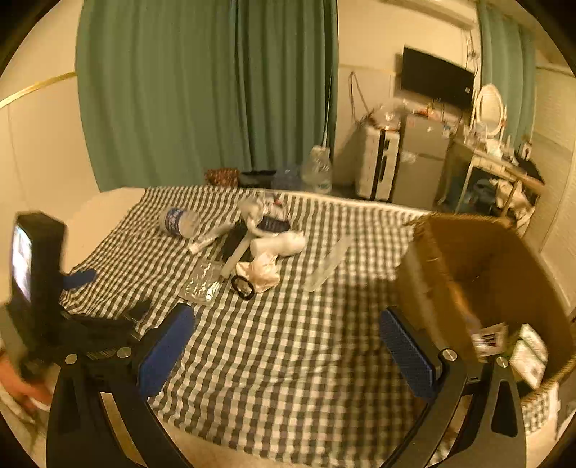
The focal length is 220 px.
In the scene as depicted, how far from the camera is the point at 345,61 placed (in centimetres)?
137.8

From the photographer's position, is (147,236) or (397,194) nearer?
(147,236)

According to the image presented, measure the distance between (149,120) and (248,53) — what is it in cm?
129.4

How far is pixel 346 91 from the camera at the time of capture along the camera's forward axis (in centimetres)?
154.8

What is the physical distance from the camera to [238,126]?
1892mm

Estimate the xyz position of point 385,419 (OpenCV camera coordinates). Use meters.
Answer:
(0.118, 0.216, 0.186)

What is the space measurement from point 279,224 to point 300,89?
1.815 m

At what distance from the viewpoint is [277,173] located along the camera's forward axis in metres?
1.699

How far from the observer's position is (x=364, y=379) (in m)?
0.231

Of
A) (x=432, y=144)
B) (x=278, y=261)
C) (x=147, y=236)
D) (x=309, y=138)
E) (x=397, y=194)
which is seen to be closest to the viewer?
(x=278, y=261)

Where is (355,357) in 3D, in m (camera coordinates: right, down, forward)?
(0.090, 0.155, 0.258)

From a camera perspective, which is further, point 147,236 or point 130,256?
point 147,236

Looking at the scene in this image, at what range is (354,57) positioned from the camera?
1336 mm

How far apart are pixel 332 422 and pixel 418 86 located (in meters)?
2.130

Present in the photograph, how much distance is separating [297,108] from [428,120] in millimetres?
1146

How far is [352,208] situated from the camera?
0.479 metres

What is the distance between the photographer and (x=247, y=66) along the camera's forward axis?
5.120 feet

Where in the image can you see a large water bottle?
[319, 169]

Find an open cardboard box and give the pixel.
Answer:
(486, 274)
